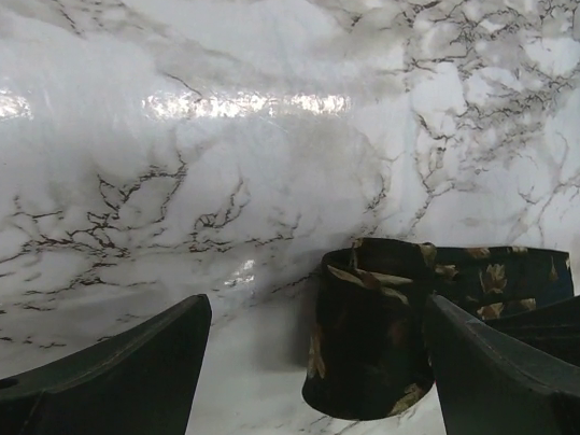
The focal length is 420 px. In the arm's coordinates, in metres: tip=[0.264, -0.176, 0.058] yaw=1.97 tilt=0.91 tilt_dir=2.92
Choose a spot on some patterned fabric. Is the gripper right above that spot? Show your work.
Patterned fabric: at (368, 365)
Spot straight below the gripper: (255, 279)
Offset right in the image ≈ 0.026 m
Offset up in the image ≈ -0.031 m
Image right, in the arm's axes = (cos(yaw), sin(yaw)) = (cos(1.97), sin(1.97)) = (-0.389, 0.921)
Image up, in the arm's axes = (-sin(yaw), cos(yaw)) = (-0.921, -0.389)
Move = offset right × image right + offset up × image up = 0.026 × (-0.389, 0.921) + (-0.031) × (-0.921, -0.389) = (0.018, 0.036) m
Goal = tip + move = (0.264, -0.176) + (0.018, 0.036) = (0.282, -0.140) m
Distance to move = √(0.018² + 0.036²) = 0.040 m
Lined up (within 0.02 m)? 0.040 ≥ 0.02, so no
